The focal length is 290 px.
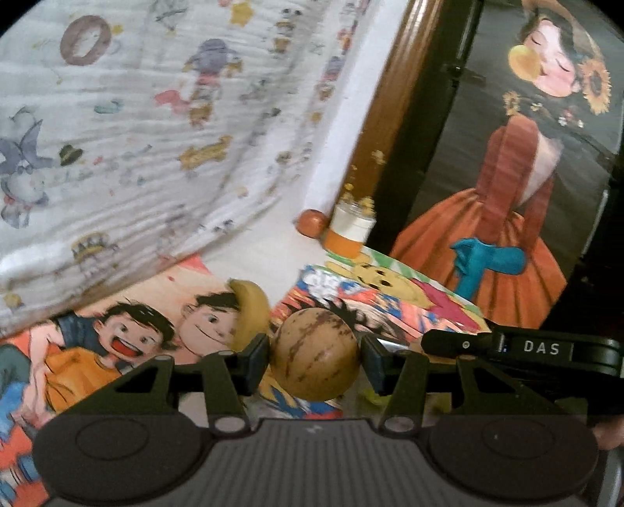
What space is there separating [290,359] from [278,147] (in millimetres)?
331

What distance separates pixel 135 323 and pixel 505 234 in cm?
89.7

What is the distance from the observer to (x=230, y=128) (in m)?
0.264

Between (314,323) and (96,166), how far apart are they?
0.180m

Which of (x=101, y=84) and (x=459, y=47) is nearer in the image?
(x=101, y=84)

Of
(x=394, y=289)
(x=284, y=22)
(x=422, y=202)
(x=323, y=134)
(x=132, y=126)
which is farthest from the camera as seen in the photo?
(x=422, y=202)

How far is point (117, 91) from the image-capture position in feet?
0.430

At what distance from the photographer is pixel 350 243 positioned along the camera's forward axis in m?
0.571

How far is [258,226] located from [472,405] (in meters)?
0.487

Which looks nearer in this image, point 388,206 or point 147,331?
point 147,331

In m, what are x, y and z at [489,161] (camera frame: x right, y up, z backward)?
(0.503, 0.313, -0.679)

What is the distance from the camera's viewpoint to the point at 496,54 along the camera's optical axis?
55.5 centimetres

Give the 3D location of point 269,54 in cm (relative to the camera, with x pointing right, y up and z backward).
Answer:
(-4.8, 23.0, -24.4)

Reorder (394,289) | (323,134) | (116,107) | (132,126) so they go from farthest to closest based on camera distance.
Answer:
(323,134) > (394,289) > (132,126) > (116,107)

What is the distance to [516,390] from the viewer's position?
63mm

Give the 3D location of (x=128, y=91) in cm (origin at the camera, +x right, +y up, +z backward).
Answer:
(-12.7, 12.3, -13.9)

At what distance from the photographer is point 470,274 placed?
795 millimetres

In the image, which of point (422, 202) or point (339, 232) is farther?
point (422, 202)

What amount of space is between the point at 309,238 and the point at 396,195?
354mm

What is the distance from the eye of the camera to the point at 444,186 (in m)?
0.752

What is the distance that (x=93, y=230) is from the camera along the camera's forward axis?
0.168 m

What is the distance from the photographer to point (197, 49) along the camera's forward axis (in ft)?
0.548
